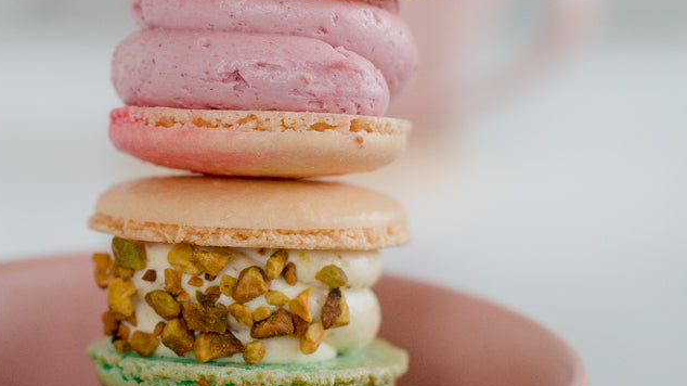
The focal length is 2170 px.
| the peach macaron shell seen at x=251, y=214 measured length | 4.9 centimeters. |
